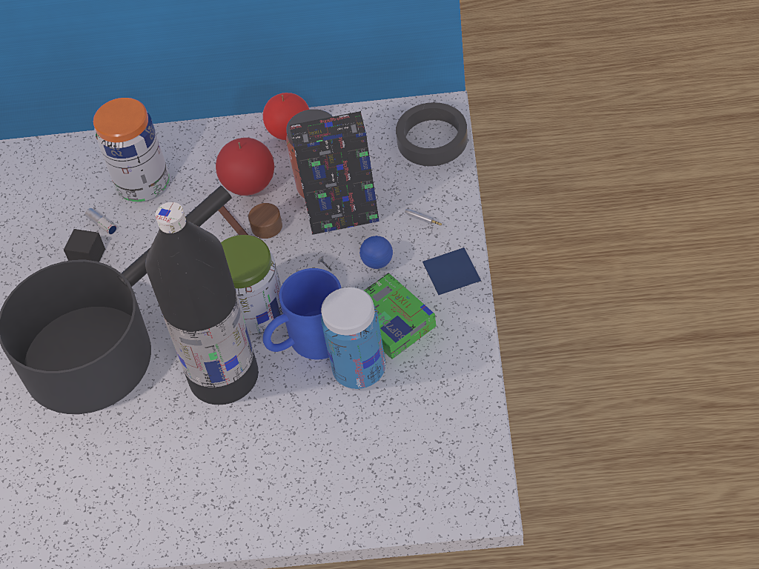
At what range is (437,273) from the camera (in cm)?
178.3

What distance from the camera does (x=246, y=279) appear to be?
166.9cm

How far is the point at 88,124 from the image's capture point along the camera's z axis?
240.2cm

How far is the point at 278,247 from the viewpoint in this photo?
1839mm

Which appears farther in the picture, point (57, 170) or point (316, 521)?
point (57, 170)

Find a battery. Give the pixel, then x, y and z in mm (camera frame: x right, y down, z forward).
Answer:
(101, 221), at (-376, -86, 1879)

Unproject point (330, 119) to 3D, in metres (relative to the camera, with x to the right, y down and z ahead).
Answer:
(-0.060, -0.205, 1.733)

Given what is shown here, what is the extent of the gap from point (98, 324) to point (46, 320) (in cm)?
6.7

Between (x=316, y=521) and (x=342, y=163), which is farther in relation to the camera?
(x=342, y=163)

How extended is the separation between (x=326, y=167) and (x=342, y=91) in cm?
64.7

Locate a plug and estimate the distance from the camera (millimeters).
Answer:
(421, 216), 1836 millimeters

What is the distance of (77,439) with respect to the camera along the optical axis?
1685 mm

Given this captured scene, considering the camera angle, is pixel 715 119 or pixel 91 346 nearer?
pixel 91 346

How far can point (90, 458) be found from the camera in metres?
1.667

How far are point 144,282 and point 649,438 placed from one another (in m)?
1.095

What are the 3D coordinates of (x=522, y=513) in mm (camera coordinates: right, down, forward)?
(253, 404, 2451)

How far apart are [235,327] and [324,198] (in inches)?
10.38

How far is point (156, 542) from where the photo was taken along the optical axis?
1.590 meters

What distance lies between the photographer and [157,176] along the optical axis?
74.30 inches
